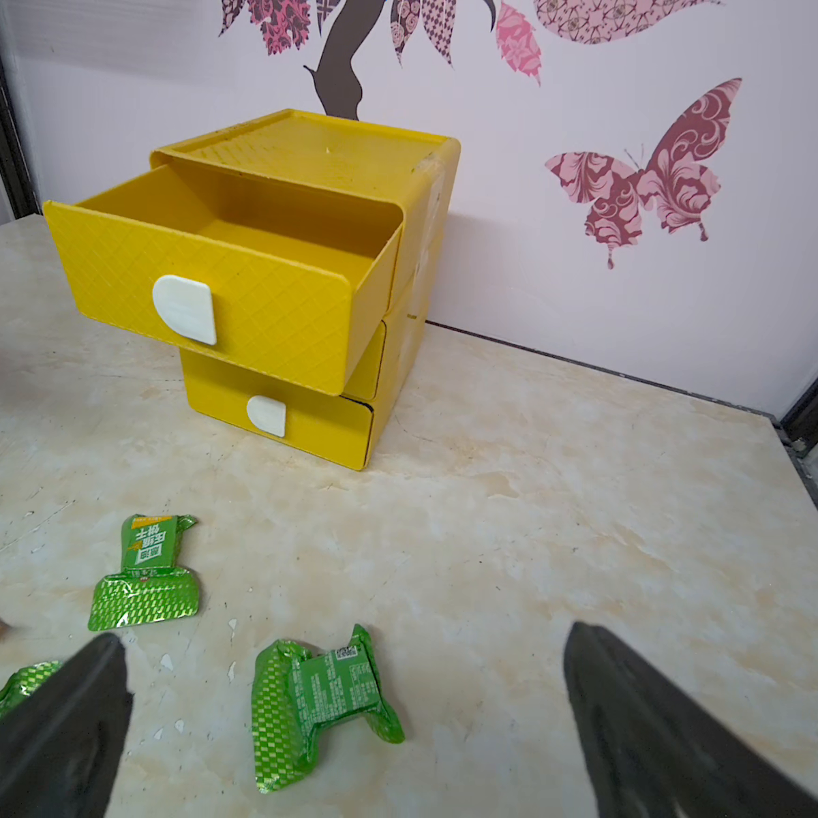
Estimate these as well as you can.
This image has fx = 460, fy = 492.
To reach the drawer @ (236, 265), the hand has to go left.
Laterally, the green packet @ (308, 691) lies away from the gripper tips by 0.026 meters left.
Going by the hand-eye camera, the hand must shift toward the drawer @ (236, 265) up.
From the viewpoint of this photo, the drawer @ (236, 265) is 0.231 meters away.
The estimated depth of the green packet @ (308, 691) from the camera is 0.269 meters.
On the wrist cam picture, the green packet @ (308, 691) is away from where the fingers aim, vertically, by 0.178 meters down.
